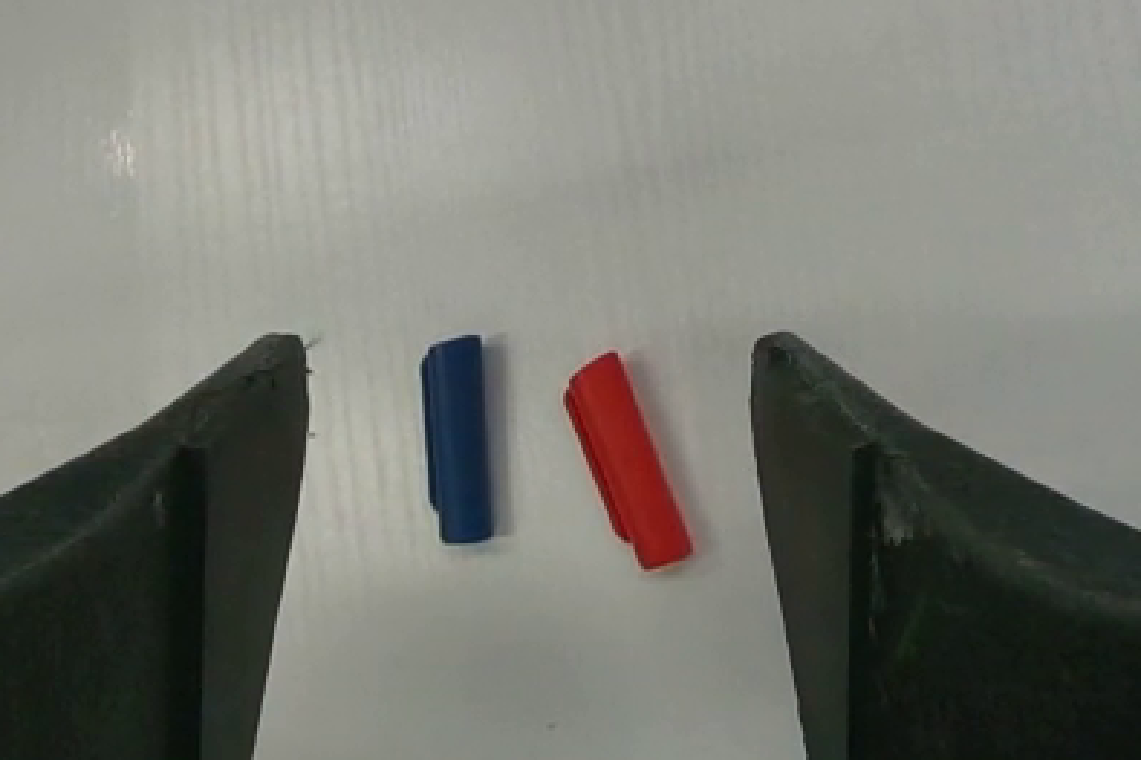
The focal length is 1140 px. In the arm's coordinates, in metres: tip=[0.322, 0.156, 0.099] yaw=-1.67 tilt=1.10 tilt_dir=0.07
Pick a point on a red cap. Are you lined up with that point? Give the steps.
Red cap: at (605, 411)
Going straight down, the gripper lands at: (660, 389)
Gap right in the image ≈ -0.009 m
Gap up in the image ≈ -0.004 m
Image right, in the arm's axes = (cos(yaw), sin(yaw)) = (cos(-1.67), sin(-1.67)) = (-0.099, -0.995)
Image up, in the arm's axes = (-sin(yaw), cos(yaw)) = (0.995, -0.099)
Move = gap right × image right + gap up × image up = -0.009 × (-0.099, -0.995) + (-0.004) × (0.995, -0.099) = (-0.003, 0.009) m
New position = tip + move = (0.322, 0.156) + (-0.003, 0.009) = (0.319, 0.165) m
Distance to move = √((-0.003)² + 0.009²) = 0.009 m
Lined up (within 0.02 m)? 0.009 < 0.02, so yes
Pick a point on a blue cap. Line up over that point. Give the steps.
Blue cap: at (454, 362)
Going straight down, the gripper lands at: (660, 389)
Gap right in the image ≈ -0.040 m
Gap up in the image ≈ 0.006 m
Image right, in the arm's axes = (cos(yaw), sin(yaw)) = (cos(-1.67), sin(-1.67)) = (-0.099, -0.995)
Image up, in the arm's axes = (-sin(yaw), cos(yaw)) = (0.995, -0.099)
Move = gap right × image right + gap up × image up = -0.040 × (-0.099, -0.995) + 0.006 × (0.995, -0.099) = (0.010, 0.039) m
New position = tip + move = (0.322, 0.156) + (0.010, 0.039) = (0.332, 0.195) m
Distance to move = √(0.010² + 0.039²) = 0.040 m
Lined up to begin with (within 0.02 m)? 0.040 ≥ 0.02, so no
